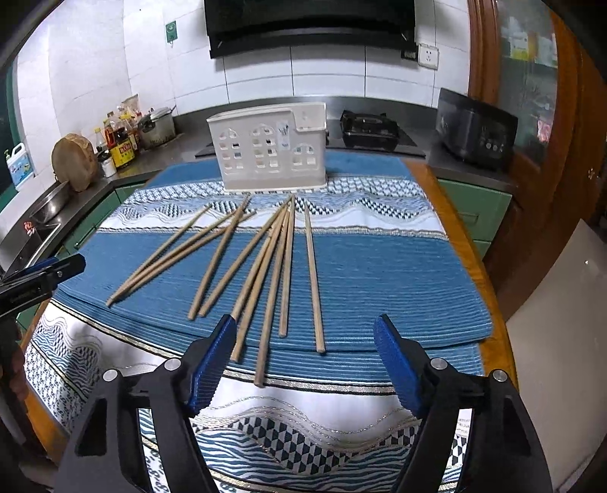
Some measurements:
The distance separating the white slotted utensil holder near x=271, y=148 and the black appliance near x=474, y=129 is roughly 63.2 centimeters.
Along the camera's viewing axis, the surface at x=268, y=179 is 38.5 centimeters out.
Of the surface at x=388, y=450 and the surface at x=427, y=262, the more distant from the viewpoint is the surface at x=427, y=262.
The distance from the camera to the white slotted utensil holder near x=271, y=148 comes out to 34.2 centimeters.
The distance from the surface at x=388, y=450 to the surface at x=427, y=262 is 20.9 centimeters.
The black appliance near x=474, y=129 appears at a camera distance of 48.6 centimeters.
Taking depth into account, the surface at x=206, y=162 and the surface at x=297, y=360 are 57.6 centimeters apart.
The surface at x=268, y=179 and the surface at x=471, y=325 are 36.7 centimeters apart.
